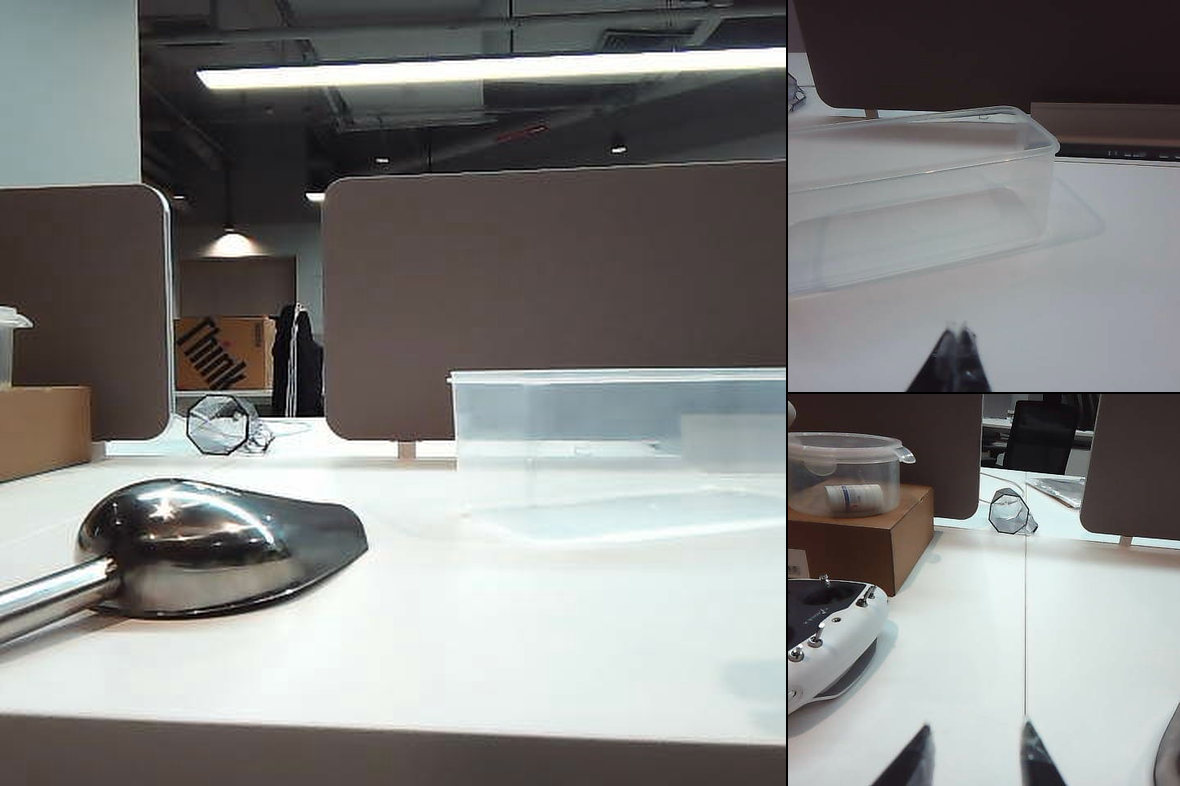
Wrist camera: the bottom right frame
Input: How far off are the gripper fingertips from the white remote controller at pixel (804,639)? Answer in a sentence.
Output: From the fingertips, the distance to the white remote controller at pixel (804,639) comes to 10.0 inches.
